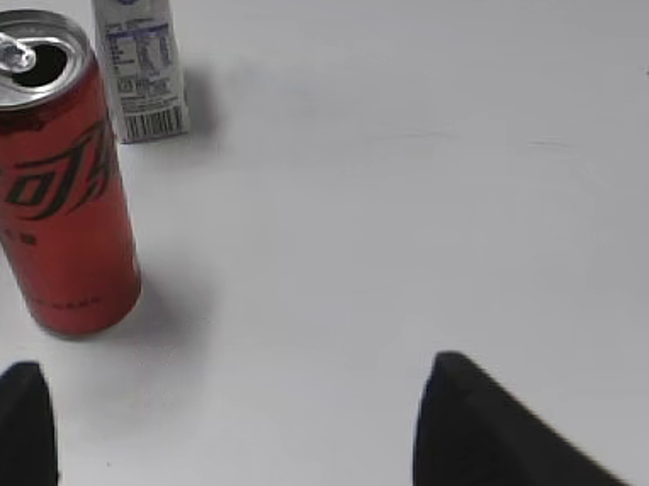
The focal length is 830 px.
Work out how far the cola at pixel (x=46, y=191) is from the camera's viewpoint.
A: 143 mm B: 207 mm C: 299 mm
C
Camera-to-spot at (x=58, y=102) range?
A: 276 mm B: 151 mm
A
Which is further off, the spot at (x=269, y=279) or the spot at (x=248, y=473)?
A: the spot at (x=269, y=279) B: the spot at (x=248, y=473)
A
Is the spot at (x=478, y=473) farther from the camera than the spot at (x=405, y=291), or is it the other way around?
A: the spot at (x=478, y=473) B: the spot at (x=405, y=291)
B
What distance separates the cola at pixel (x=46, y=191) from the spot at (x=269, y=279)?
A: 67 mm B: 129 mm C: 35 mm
B
